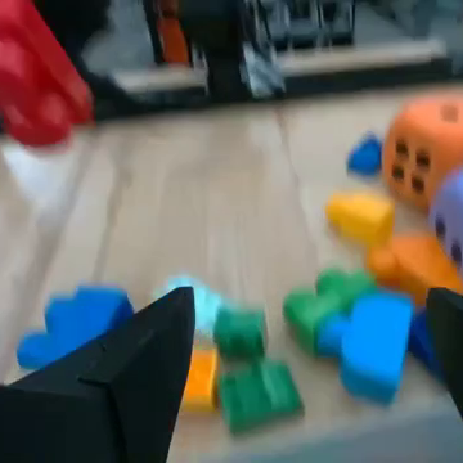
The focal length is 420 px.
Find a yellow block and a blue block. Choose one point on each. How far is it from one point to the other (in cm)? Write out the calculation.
Yellow block: pixel (358, 211), depth ≈ 35.2 cm
Blue block: pixel (376, 340), depth ≈ 25.5 cm
Difference in the image plane ≈ 8.5 cm
Depth difference = 35.2 - 25.5 = 9.7 cm
Distance = sqrt(difference in the image plane^2 + depth difference^2) = sqrt(8.5^2 + 9.7^2) = 12.9 cm
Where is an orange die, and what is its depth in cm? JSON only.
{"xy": [444, 135], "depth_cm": 34.6}
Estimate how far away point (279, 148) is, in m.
0.498
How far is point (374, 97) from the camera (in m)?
0.587
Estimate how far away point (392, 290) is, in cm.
31.9
